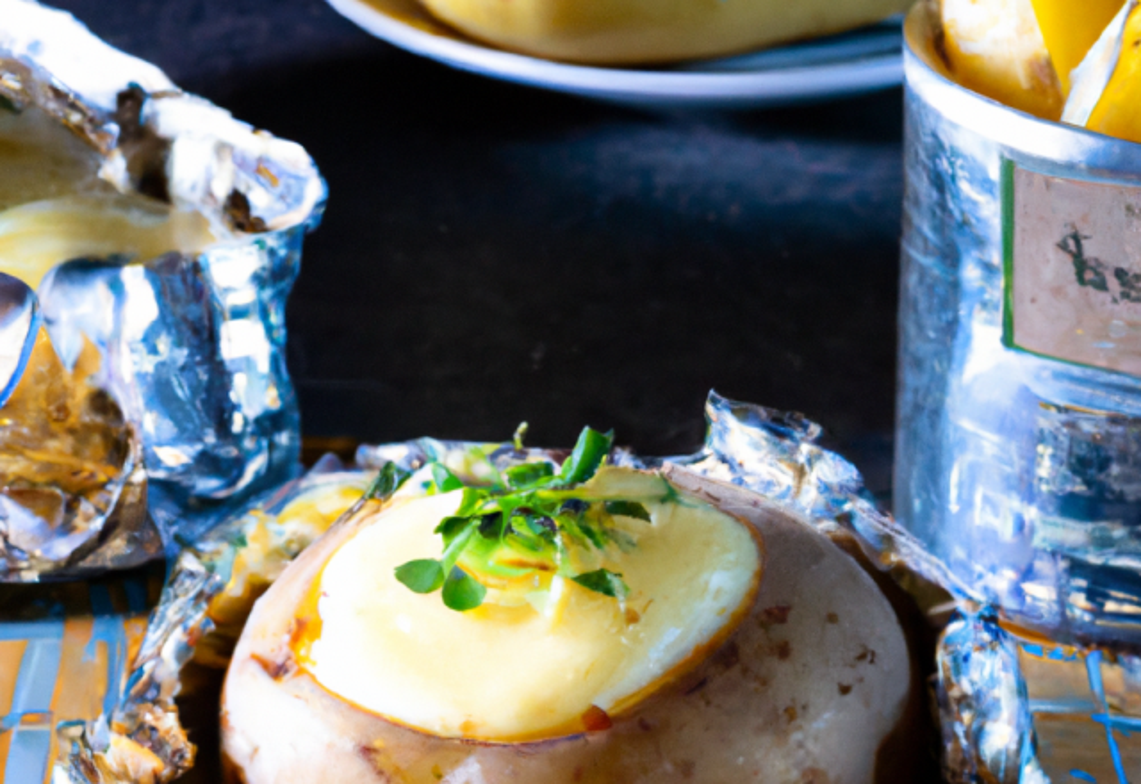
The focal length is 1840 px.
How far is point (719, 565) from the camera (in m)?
0.26
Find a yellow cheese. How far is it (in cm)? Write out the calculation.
Pixel: (526, 640)
Edges: (302, 658), (758, 583)
Size in pixels = √((758 − 302)² + (658 − 583)²) = 462 px
Real size ≈ 6.4 cm
Distance = focal length × real size / size in pixels = 1840 × 6.4 / 462 = 25.5 cm
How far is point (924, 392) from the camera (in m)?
0.34
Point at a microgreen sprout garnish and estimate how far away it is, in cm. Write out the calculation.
Pixel: (525, 528)
Edges: (396, 576), (635, 501)
Size in pixels = √((635 − 396)² + (576 − 501)²) = 250 px
Real size ≈ 3.5 cm
Distance = focal length × real size / size in pixels = 1840 × 3.5 / 250 = 25.8 cm
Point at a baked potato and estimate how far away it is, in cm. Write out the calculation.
Pixel: (574, 649)
Edges: (232, 660), (906, 638)
Size in pixels = √((906 − 232)² + (660 − 638)²) = 674 px
Real size ≈ 9.4 cm
Distance = focal length × real size / size in pixels = 1840 × 9.4 / 674 = 25.7 cm
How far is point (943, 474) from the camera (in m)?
0.34
